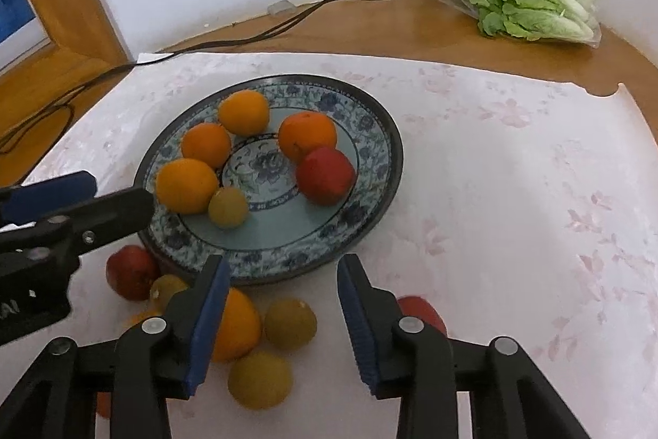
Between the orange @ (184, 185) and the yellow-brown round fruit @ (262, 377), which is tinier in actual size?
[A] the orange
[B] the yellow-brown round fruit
[B]
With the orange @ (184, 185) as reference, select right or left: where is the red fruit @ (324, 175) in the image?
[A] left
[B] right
[B]
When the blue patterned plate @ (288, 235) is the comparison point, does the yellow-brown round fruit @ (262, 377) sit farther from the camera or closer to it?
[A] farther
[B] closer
[B]
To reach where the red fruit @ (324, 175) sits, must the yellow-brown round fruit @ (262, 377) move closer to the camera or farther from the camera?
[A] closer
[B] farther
[B]
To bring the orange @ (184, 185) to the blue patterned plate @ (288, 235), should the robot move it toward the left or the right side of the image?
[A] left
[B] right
[B]
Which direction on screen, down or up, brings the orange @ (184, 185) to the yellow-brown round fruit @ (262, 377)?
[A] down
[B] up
[A]
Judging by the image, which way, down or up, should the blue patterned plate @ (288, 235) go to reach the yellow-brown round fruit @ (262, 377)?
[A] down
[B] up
[A]
